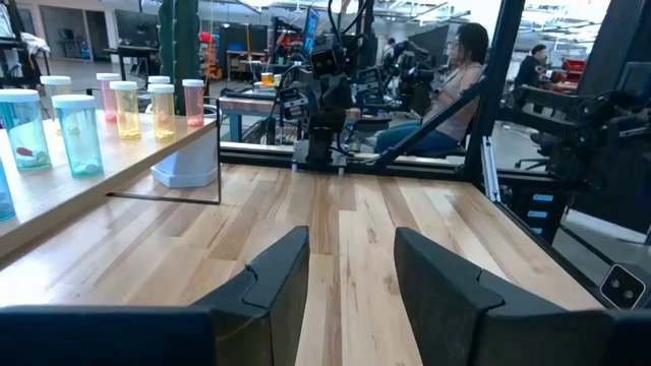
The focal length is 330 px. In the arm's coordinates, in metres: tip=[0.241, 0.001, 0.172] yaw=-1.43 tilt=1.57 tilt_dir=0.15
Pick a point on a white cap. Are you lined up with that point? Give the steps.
White cap: at (71, 101)
Where the gripper would land, going straight down: below the image
Offset right in the image ≈ -0.205 m
Offset up in the image ≈ 0.153 m
Image right, in the arm's axes = (cos(yaw), sin(yaw)) = (cos(-1.43), sin(-1.43)) = (0.140, -0.990)
Image up, in the arm's axes = (-sin(yaw), cos(yaw)) = (0.990, 0.140)
Move = offset right · image right + offset up · image up = -0.205 · (0.140, -0.990) + 0.153 · (0.990, 0.140) = (0.123, 0.224) m
New position = tip + move = (0.241, 0.001) + (0.123, 0.224) = (0.364, 0.225) m
Distance to move = √(0.123² + 0.224²) = 0.256 m
Lined up (within 0.02 m)? 0.256 ≥ 0.02, so no
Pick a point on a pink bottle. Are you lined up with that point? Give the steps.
Pink bottle: at (193, 85)
Where the gripper would land, going straight down: below the image
Offset right in the image ≈ -0.193 m
Offset up in the image ≈ 0.360 m
Image right, in the arm's axes = (cos(yaw), sin(yaw)) = (cos(-1.43), sin(-1.43)) = (0.140, -0.990)
Image up, in the arm's axes = (-sin(yaw), cos(yaw)) = (0.990, 0.140)
Move = offset right · image right + offset up · image up = -0.193 · (0.140, -0.990) + 0.360 · (0.990, 0.140) = (0.329, 0.241) m
New position = tip + move = (0.241, 0.001) + (0.329, 0.241) = (0.570, 0.242) m
Distance to move = √(0.329² + 0.241²) = 0.408 m
Lined up (within 0.02 m)? 0.408 ≥ 0.02, so no
